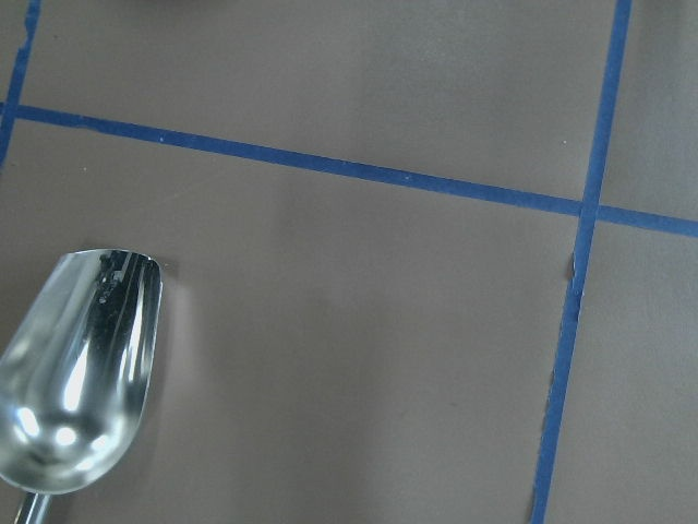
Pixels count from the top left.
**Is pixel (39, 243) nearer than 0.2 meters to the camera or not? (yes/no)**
No

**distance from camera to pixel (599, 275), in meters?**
0.324

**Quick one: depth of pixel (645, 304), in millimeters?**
322

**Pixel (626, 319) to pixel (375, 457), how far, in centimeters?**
18.4

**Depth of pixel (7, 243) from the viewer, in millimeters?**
351

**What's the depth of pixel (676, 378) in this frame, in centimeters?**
31.8

